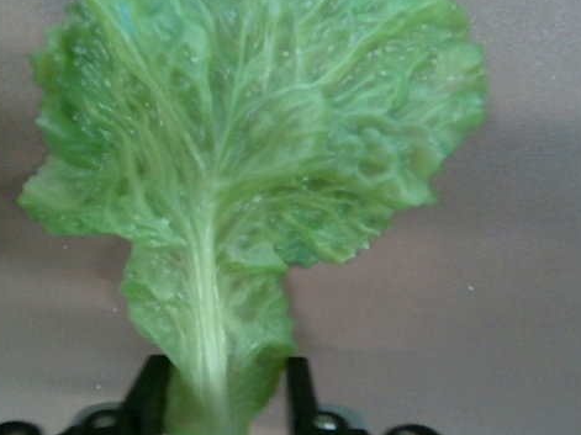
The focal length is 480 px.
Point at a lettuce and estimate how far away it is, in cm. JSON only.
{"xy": [260, 80], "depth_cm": 11.5}
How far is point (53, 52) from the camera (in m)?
0.127
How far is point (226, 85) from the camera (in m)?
0.114
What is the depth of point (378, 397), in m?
0.168
